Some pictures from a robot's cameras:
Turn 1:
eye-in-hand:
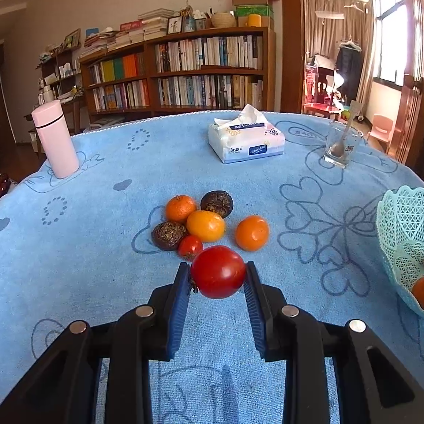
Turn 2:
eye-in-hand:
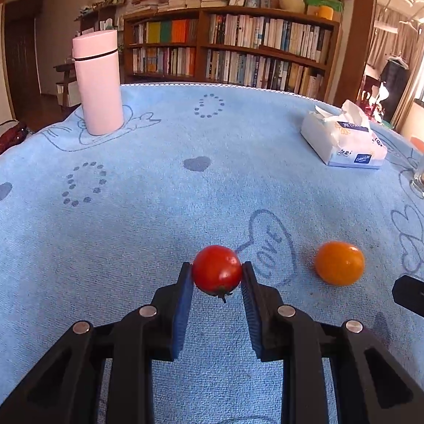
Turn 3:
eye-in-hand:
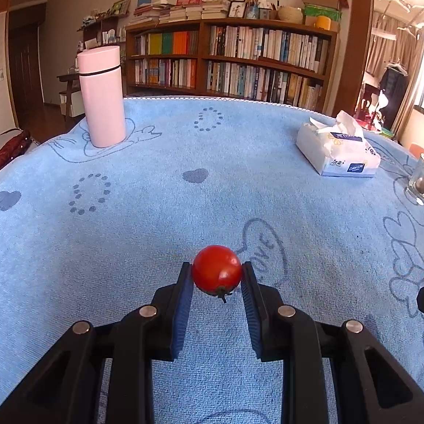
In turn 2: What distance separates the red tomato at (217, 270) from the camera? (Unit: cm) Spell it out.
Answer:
Eleven centimetres.
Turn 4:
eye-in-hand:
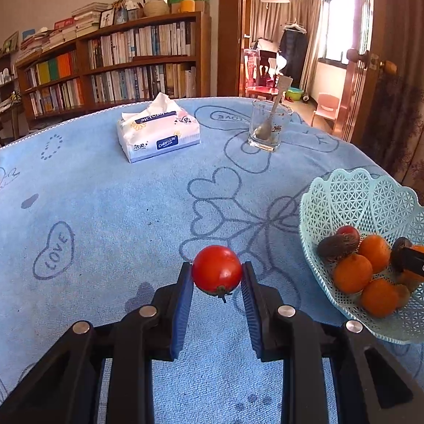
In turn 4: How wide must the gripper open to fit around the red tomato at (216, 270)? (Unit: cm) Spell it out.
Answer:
Three centimetres.
